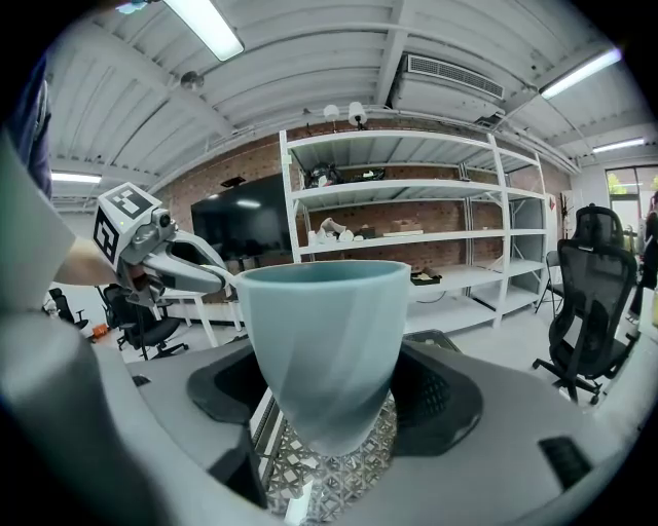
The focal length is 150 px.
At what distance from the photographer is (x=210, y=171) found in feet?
5.56

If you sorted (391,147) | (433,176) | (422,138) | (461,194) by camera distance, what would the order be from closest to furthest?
(422,138)
(391,147)
(461,194)
(433,176)

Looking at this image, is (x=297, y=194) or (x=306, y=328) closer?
(x=306, y=328)

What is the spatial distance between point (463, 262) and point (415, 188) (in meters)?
1.30

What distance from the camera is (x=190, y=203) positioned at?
1.79m

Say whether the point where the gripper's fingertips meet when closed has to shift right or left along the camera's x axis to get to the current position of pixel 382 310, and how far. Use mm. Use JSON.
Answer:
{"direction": "right", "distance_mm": 32}

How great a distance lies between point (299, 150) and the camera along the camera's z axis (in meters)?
1.10

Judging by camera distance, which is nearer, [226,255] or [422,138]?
[422,138]

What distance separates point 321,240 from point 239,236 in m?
0.83

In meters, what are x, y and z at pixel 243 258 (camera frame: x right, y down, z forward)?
(-0.841, -0.040, 1.389)

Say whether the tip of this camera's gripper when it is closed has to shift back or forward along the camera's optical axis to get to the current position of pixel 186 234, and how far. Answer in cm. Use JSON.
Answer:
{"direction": "forward", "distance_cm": 7.0}

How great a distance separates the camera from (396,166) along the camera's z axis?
153.3cm

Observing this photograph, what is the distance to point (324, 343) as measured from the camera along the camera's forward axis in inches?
2.52

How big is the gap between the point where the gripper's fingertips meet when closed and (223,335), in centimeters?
243.2

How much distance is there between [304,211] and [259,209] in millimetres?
501

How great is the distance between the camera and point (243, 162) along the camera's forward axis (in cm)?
165.2

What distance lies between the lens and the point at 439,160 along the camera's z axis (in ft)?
4.51

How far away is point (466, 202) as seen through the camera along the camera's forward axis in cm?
146.6

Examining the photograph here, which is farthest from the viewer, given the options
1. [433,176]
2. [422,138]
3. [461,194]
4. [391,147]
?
[433,176]

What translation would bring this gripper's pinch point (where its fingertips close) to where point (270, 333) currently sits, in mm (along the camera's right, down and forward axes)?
(-21, -20, -39)

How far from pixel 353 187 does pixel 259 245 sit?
3.093 feet

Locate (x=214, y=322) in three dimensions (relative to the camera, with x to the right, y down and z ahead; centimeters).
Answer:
(-186.6, 96.2, 207.8)

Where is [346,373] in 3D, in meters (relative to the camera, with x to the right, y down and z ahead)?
(0.008, 0.055, 0.067)

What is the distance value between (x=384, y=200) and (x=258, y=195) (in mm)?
1260

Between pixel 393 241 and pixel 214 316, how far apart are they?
2696 mm

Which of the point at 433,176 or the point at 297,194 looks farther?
the point at 433,176

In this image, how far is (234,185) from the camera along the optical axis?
4.539 ft
